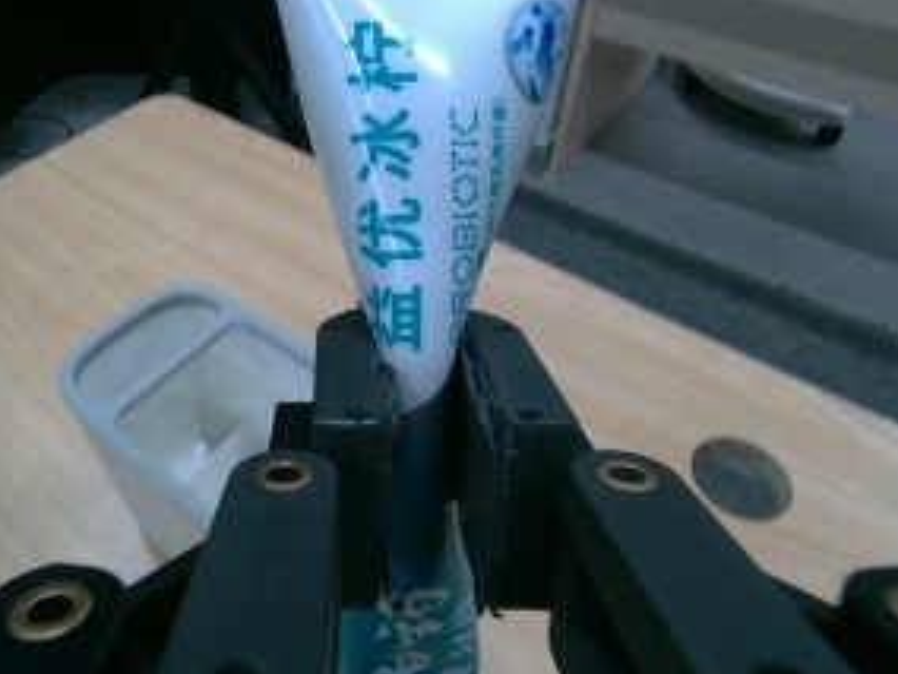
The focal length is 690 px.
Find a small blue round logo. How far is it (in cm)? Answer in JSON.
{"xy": [539, 20], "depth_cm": 7.2}
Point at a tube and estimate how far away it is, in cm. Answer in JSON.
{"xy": [425, 23], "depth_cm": 7.1}
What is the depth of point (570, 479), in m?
0.07
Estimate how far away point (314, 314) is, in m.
0.44
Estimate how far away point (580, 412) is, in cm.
38.6
